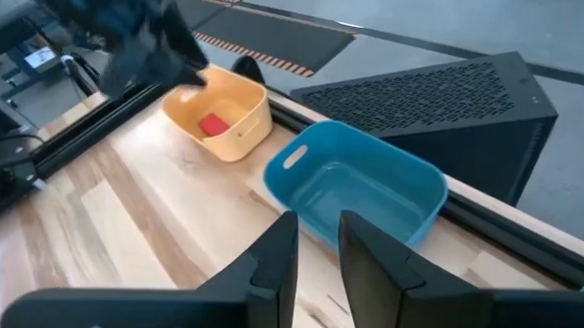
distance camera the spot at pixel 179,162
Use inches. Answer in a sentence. From the viewpoint of this photo, the spot at pixel 179,162 is 18.4 inches away.
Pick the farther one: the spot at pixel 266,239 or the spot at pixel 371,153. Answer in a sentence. When the spot at pixel 266,239 and the spot at pixel 371,153 are compared by camera distance, the farther is the spot at pixel 371,153.
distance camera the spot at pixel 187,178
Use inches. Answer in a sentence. The camera sees the spot at pixel 187,178 at a depth of 17.3 inches.
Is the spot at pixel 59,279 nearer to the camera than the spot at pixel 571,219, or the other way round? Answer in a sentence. Between the spot at pixel 571,219 and the spot at pixel 59,279, the one closer to the camera is the spot at pixel 59,279.
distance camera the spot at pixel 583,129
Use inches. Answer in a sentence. The camera is separated from the spot at pixel 583,129 by 50.8 inches.
